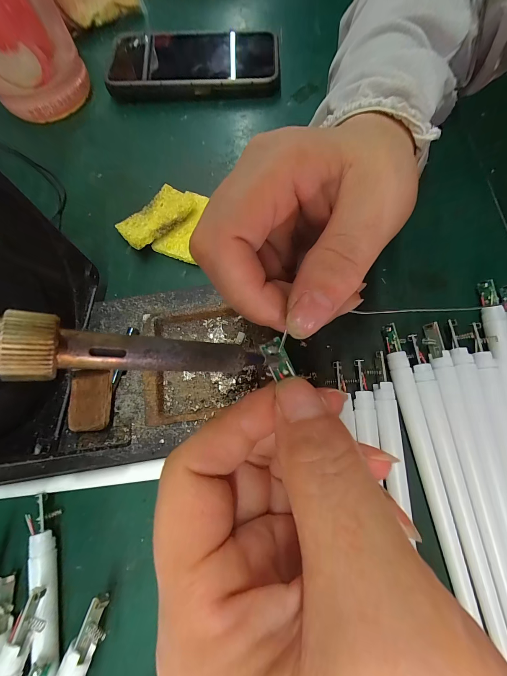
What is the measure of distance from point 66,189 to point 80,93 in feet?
0.328

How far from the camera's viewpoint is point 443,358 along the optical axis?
162mm

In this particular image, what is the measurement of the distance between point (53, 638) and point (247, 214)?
20.7cm

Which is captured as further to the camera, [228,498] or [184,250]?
[184,250]

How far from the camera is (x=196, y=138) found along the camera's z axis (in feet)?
0.794

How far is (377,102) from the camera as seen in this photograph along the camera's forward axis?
0.411 ft

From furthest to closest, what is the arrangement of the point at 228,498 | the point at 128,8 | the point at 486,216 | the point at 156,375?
the point at 486,216, the point at 128,8, the point at 156,375, the point at 228,498

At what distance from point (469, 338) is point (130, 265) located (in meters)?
0.227

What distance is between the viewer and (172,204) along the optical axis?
206 millimetres

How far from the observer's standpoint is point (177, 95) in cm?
25.1

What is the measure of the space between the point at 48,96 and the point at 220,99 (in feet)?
0.478

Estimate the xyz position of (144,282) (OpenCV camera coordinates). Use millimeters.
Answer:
(-79, -40, 202)

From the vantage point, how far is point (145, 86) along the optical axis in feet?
0.804

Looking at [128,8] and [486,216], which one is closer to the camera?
[128,8]

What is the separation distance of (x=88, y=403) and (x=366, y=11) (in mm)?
304

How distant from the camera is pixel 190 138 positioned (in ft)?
0.792

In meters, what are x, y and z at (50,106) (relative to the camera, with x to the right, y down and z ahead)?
(-0.176, -0.202, 0.243)

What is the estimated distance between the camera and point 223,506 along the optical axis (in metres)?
0.076

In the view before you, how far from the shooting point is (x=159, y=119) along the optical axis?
9.86 inches

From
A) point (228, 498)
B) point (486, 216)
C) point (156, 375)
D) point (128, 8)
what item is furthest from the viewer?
point (486, 216)

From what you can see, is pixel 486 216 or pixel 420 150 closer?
pixel 420 150

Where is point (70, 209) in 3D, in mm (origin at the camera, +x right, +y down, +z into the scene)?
(-147, -103, 224)

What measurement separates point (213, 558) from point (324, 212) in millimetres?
113
